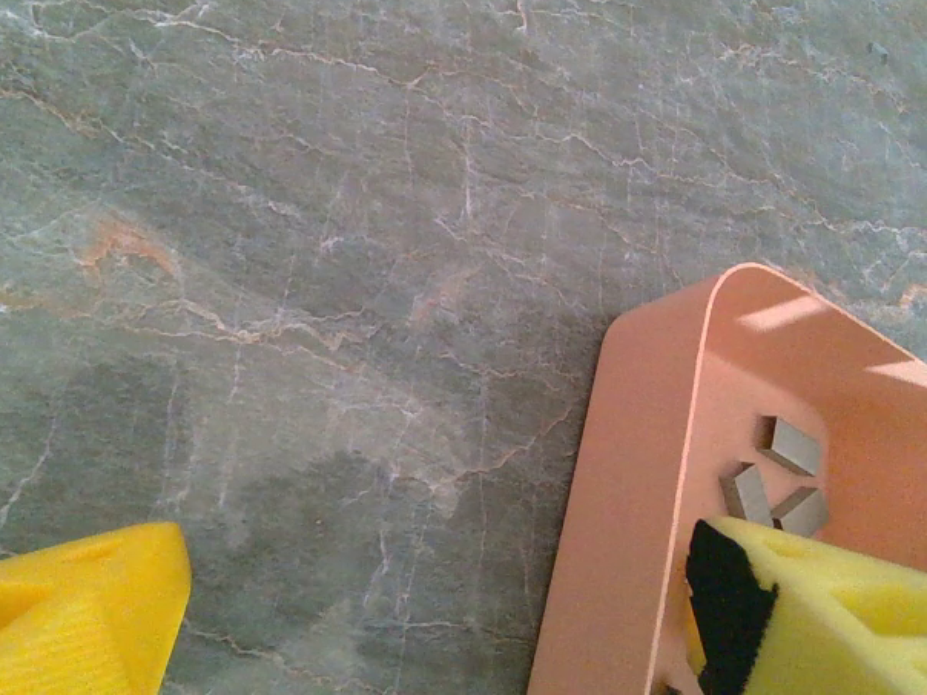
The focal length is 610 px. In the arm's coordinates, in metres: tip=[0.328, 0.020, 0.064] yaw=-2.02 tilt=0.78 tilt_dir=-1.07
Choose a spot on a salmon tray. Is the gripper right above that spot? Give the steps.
Salmon tray: pixel (636, 464)
Spot straight below the gripper: (322, 510)
Error right in the image: about 0.068 m
Error up in the image: about 0.009 m
Image right, in the arm's axes = (cos(yaw), sin(yaw)) = (cos(-2.02), sin(-2.02)) = (-0.434, -0.901)
Image up, in the arm's axes = (-sin(yaw), cos(yaw)) = (0.901, -0.434)
Move = error right * image right + error up * image up = 0.068 * (-0.434, -0.901) + 0.009 * (0.901, -0.434) = (-0.021, -0.065) m
New position = tip + move = (0.328, 0.020) + (-0.021, -0.065) = (0.307, -0.045) m
Length of the move = sqrt((-0.021)^2 + (-0.065)^2) = 0.068 m
Lined up (within 0.02 m)? 0.068 >= 0.02, so no
